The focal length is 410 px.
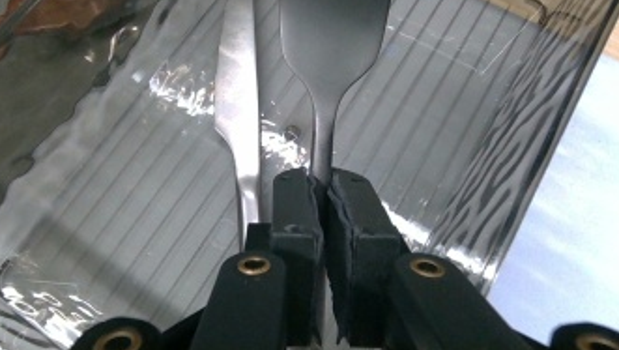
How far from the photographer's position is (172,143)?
0.182 metres

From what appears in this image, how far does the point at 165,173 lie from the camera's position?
0.178 m

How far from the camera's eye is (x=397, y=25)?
0.204 m

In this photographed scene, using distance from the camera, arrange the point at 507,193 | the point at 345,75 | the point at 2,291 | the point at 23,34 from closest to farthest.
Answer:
the point at 345,75, the point at 507,193, the point at 23,34, the point at 2,291

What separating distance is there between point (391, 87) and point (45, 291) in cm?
17.8

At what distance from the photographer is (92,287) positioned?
0.541ft

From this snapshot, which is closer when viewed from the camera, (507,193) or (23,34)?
(507,193)

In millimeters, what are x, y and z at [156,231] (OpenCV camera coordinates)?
(-66, 24, 171)

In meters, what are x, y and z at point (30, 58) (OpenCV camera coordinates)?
(-0.108, -0.045, 0.147)

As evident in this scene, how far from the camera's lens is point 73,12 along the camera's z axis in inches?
5.98

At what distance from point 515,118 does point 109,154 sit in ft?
0.556

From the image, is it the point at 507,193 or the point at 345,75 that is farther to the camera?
the point at 507,193

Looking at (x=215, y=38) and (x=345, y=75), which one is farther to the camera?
(x=215, y=38)

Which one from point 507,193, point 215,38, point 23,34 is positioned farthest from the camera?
point 215,38

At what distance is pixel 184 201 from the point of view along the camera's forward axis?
0.175m

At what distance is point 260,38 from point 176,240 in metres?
0.105

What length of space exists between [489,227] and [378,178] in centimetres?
7.1

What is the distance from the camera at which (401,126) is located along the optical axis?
0.615 feet

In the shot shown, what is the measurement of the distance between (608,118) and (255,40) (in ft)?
0.545

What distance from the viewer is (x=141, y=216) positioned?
0.567 feet

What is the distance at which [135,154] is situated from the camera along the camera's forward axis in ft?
0.592

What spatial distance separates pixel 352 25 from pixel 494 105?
0.135m

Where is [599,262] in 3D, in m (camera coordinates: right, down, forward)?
(0.118, 0.036, 0.175)
